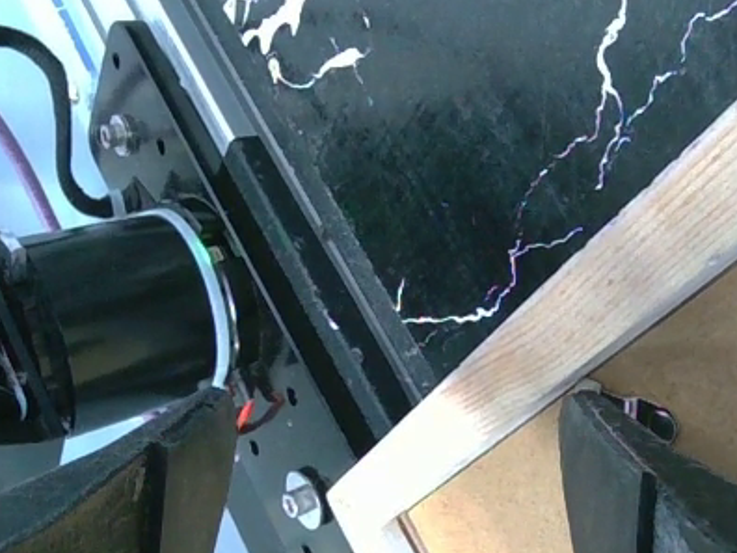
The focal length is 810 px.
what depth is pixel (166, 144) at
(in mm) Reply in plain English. The depth of pixel (166, 144) is 281 mm.
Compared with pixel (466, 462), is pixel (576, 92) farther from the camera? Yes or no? No
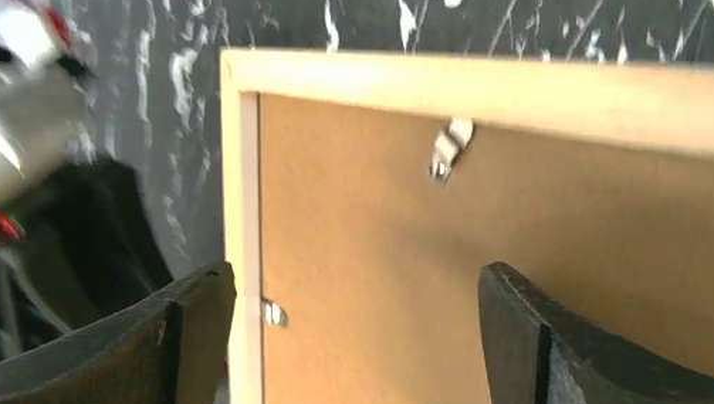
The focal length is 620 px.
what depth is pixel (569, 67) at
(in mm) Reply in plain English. The depth of pixel (569, 67) is 137 mm.
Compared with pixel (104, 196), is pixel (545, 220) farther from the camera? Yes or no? No
